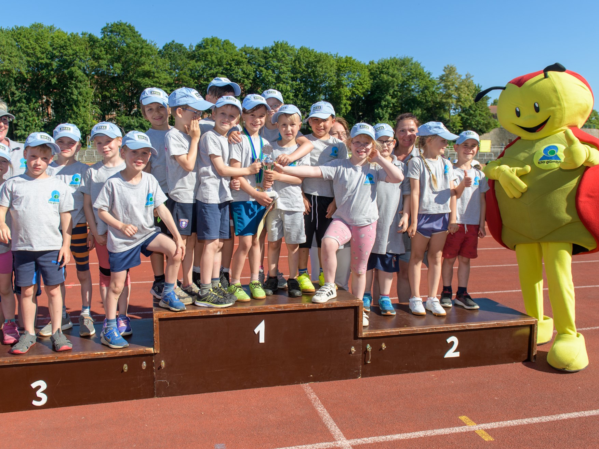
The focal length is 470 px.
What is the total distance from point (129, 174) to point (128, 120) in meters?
46.7

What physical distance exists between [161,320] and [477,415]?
254 centimetres

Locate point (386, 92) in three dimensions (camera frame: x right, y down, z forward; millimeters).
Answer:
(10652, -16159, 58752)

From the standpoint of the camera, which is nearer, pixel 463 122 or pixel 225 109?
pixel 225 109

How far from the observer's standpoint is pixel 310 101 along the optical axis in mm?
55143

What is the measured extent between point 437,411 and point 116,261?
2782 mm

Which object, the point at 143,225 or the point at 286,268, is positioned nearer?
the point at 143,225

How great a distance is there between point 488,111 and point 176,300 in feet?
216

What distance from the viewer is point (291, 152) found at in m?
4.45

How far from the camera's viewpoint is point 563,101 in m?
4.26

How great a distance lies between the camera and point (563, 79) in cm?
434

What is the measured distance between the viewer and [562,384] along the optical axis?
166 inches

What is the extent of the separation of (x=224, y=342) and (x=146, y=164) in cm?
161

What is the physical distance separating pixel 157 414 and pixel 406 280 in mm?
3048

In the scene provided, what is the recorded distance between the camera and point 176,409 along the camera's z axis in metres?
3.62

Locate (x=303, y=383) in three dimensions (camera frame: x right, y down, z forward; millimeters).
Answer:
(31, 1378, 4120)

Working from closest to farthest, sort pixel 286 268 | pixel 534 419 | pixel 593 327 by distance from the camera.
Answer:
pixel 534 419 → pixel 593 327 → pixel 286 268

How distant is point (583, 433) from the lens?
11.4ft

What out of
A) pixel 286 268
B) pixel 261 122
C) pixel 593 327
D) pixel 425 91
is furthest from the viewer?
pixel 425 91

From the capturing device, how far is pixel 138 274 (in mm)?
8117

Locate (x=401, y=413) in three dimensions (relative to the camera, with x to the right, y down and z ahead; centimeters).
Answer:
(78, 145, 368)

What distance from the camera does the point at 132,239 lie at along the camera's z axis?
3.75m

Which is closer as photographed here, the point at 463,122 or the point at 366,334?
the point at 366,334
